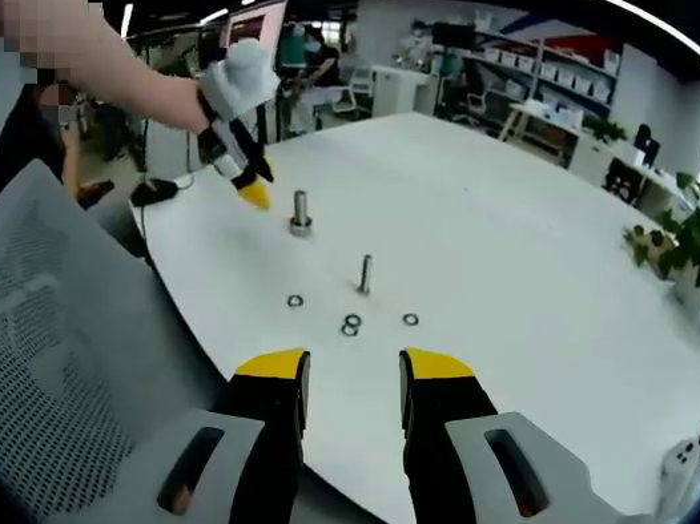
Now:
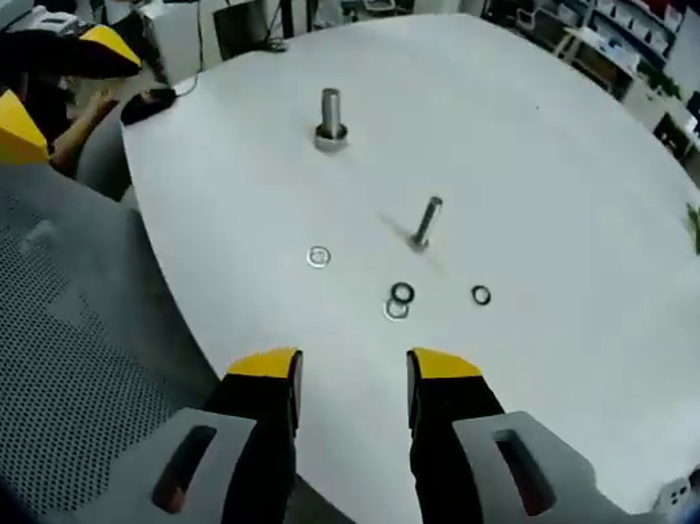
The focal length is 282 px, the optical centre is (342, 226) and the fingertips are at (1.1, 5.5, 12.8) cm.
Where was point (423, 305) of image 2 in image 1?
[368, 328]
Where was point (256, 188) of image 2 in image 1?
[248, 259]
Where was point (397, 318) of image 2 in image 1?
[350, 336]
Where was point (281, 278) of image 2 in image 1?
[268, 316]
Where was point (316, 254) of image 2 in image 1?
[292, 300]
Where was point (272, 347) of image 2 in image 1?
[279, 349]
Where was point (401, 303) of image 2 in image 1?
[352, 327]
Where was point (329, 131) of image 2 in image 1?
[299, 221]
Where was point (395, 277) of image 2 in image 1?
[348, 311]
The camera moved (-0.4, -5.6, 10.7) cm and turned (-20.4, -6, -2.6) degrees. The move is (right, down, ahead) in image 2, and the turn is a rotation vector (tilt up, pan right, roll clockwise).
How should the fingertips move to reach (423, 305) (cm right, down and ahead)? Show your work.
In image 1: (368, 328)
Lens distortion: small
Without the rotation = (368, 328) rotated by (20.4, 6, 2.6) degrees = (394, 226)
Disparity in y = 226 - 305 = -79 px
Pixels from centre = 226 - 226 = 0 px
Depth = (focal length * move down - pixels from centre * move ahead) / disparity = (282 * (-5.6) - 0 * 10.7) / (-79) = (-1579.2 - 0) / (-79) = -1579.2 / (-79) = 20.0 cm
Right of the camera ≈ 6.1 cm
Down from the camera ≈ 5.9 cm
Offset = (right, down, depth) - fingertips = (6.1, 5.9, 20.0) - (1.1, 5.5, 12.8) = (5.0, 0.4, 7.2) cm
If I closed now, would that point be between the fingertips? no
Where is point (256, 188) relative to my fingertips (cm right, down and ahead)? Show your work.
In image 1: (248, 259)
Lens distortion: too large to triangulate
Estimated depth ≈ 27.0 cm
Right of the camera ≈ -8.6 cm
Down from the camera ≈ -3.8 cm
Offset = (right, down, depth) - fingertips = (-8.6, -3.8, 27.0) - (1.1, 5.5, 12.8) = (-9.7, -9.3, 14.2) cm
If I closed now, would that point be between the fingertips? no
